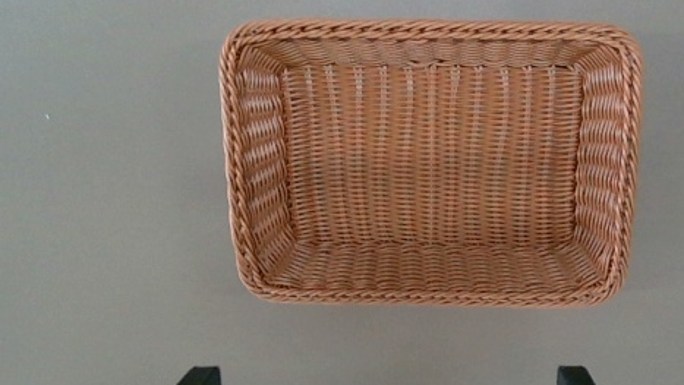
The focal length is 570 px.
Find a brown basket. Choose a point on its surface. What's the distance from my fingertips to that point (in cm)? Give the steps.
Where the fingertips would meet: at (390, 378), depth ~ 16.4 cm
Brown basket: at (416, 161), depth ~ 53.3 cm
Ahead = object depth - fingertip depth = 53.3 - 16.4 = 36.9 cm
Right of the fingertips ~ 0.1 cm
Down from the fingertips ~ -6.5 cm
Straight-line distance = sqrt(ahead**2 + right**2 + down**2) = sqrt(36.9**2 + 0.1**2 + (-6.5)**2) = 37.5 cm
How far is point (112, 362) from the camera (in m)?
0.586
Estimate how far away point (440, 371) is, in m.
0.582
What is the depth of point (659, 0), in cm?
50.2
